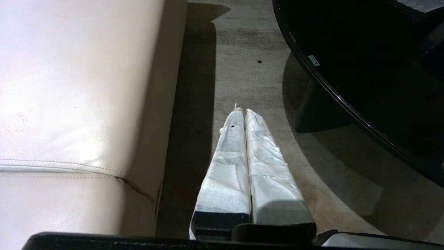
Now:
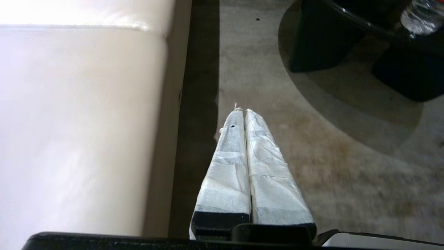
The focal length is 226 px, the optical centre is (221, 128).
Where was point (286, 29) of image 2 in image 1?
[291, 74]
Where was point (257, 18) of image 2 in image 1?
[259, 61]
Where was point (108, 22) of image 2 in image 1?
[37, 162]
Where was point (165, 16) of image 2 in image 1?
[125, 142]
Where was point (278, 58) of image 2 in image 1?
[281, 113]
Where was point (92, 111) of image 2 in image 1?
out of view
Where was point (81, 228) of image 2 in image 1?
out of view
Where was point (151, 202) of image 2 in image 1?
out of view
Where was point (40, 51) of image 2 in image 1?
out of view
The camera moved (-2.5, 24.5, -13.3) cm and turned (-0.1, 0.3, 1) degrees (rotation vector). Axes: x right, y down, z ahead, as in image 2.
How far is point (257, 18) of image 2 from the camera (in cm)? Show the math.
Same point in image 1: (259, 61)
Lens distortion: small
Without the rotation = (259, 61) rotated by (0.1, -0.3, -1) degrees = (257, 60)
Shift in y = 60 − 18 = 42 px
Pixels from centre = 60 − 128 = -68 px
Depth = (focal length × move down − pixels from centre × move ahead) ÷ shift = (226 × 24.5 − (-68) × (-13.3)) ÷ 42 = (5537 − 904.4) ÷ 42 = 4632.6 ÷ 42 = 110.3 cm
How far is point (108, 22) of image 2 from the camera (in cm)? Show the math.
Same point in image 1: (37, 162)
Lens distortion: small
Without the rotation = (37, 162) rotated by (0.1, -0.3, -1) degrees = (36, 165)
Shift in y = 165 − 22 = 143 px
Pixels from centre = 165 − 128 = 37 px
Depth = (focal length × move down − pixels from centre × move ahead) ÷ shift = (226 × 24.5 − 37 × (-13.3)) ÷ 143 = (5537 − (-492.1)) ÷ 143 = 6029.1 ÷ 143 = 42.2 cm
